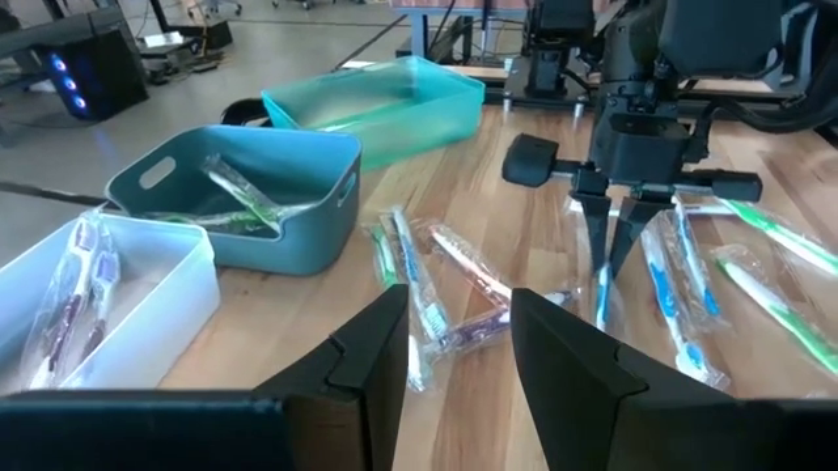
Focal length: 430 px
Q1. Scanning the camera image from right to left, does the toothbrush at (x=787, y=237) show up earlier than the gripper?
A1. yes

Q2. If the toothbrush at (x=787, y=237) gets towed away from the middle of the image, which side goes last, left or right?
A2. left

